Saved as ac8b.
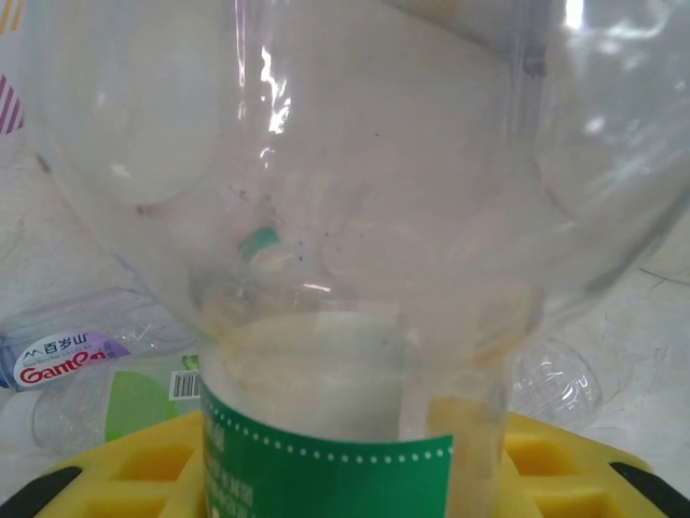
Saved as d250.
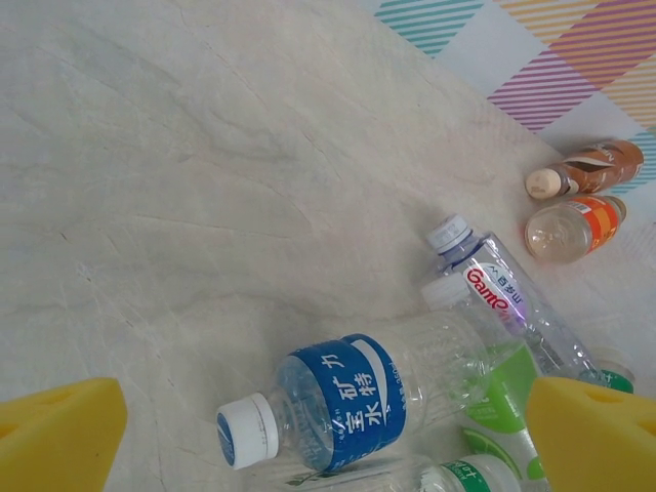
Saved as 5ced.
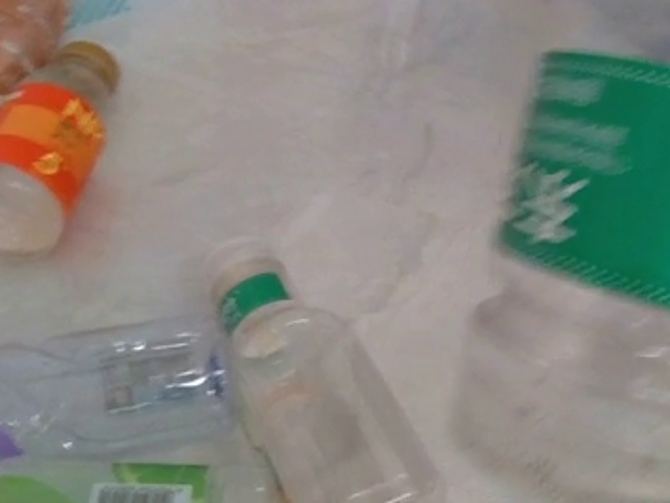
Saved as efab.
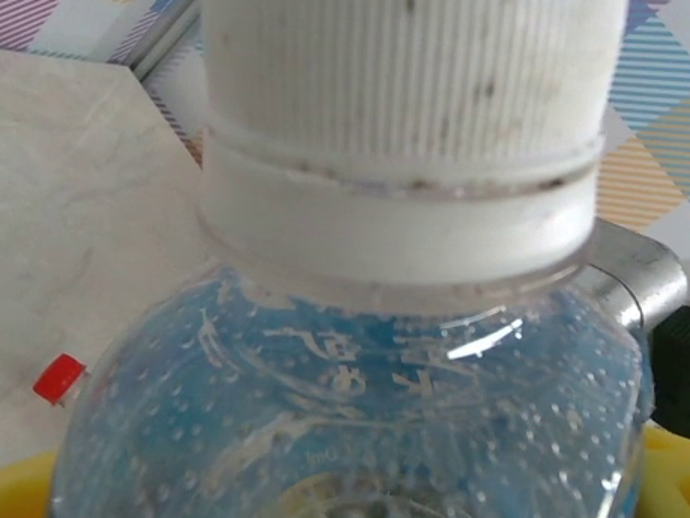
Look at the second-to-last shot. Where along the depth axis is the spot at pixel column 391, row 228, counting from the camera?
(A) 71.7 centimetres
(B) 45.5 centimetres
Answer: (B)
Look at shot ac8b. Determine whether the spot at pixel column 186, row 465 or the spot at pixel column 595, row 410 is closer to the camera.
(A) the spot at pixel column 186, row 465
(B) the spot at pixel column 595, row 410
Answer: (A)
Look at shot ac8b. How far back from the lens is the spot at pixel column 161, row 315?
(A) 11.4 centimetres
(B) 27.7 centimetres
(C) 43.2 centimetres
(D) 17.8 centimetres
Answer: (B)
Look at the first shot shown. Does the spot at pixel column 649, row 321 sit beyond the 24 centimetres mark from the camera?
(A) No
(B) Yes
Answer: (B)
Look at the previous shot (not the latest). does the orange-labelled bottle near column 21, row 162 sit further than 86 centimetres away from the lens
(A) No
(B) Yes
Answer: (A)
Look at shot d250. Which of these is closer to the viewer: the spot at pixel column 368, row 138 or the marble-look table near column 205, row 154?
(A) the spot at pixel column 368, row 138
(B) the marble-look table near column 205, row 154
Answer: (B)
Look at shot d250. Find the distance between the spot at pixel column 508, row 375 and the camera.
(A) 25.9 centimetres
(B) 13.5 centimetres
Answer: (A)
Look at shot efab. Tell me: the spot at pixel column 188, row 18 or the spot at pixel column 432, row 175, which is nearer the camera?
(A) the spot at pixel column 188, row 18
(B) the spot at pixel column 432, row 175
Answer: (B)
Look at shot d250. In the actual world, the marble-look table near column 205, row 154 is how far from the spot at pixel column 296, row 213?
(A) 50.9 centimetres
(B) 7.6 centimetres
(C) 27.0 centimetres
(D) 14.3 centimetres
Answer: (B)
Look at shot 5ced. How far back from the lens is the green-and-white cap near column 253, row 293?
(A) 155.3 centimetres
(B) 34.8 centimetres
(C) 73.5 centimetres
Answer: (B)
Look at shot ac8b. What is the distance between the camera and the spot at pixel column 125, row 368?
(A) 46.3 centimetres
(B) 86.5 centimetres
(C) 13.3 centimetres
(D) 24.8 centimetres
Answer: (D)
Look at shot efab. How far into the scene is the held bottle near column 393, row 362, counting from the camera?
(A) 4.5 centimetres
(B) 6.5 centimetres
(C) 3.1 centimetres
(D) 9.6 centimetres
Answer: (B)
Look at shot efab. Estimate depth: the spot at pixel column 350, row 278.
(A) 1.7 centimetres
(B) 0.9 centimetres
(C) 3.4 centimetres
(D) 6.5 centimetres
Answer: (D)
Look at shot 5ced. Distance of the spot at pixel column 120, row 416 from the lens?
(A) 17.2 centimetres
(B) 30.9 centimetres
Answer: (B)
